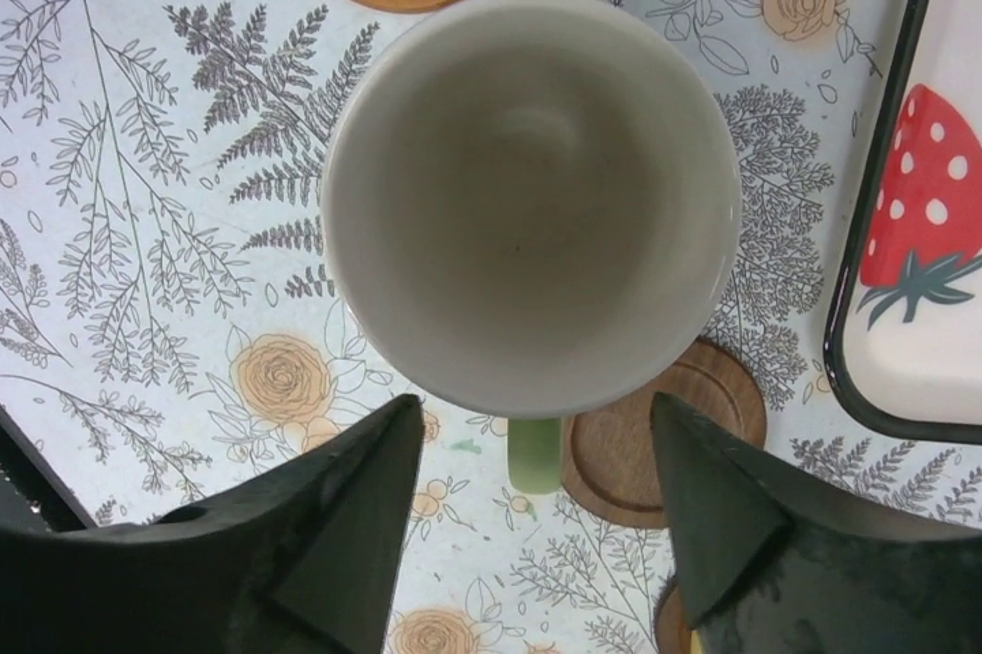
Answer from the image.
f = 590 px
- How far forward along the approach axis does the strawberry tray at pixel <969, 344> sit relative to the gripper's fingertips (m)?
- Close to 0.065 m.
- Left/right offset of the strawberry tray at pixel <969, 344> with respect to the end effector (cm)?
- About 17.3 cm right, I think.
